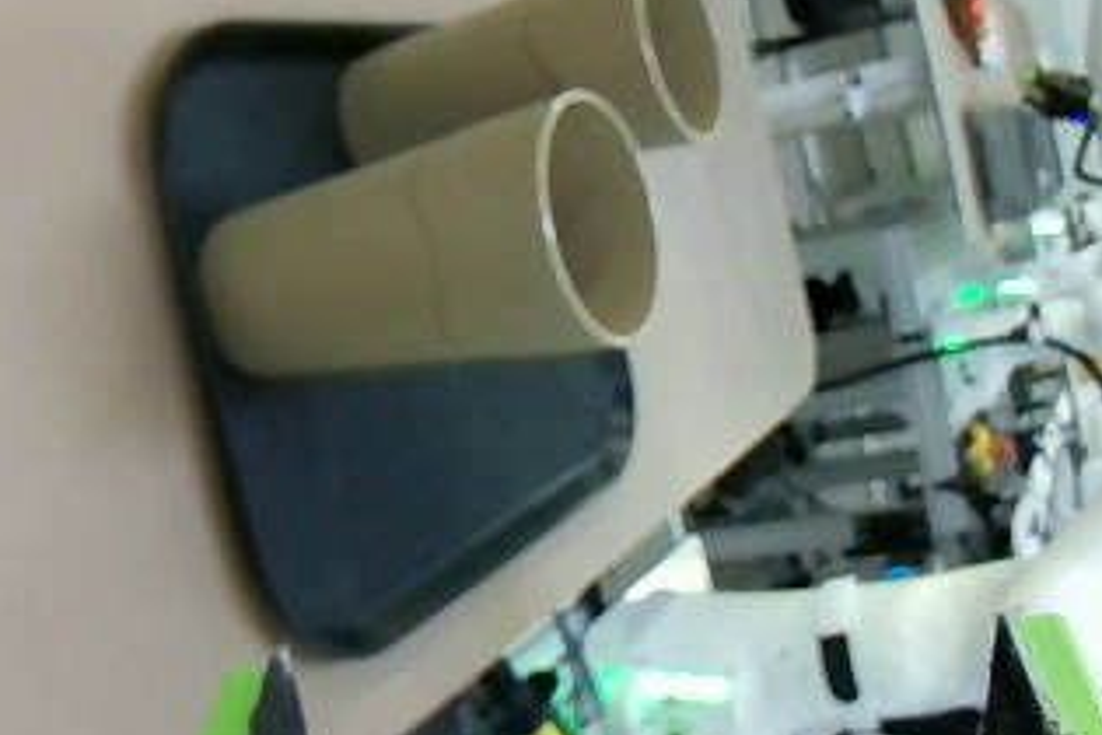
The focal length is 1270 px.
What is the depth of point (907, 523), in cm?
249.0
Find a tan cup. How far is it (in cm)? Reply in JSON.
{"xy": [498, 239], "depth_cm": 39.2}
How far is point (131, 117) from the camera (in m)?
0.458
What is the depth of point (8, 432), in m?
0.379
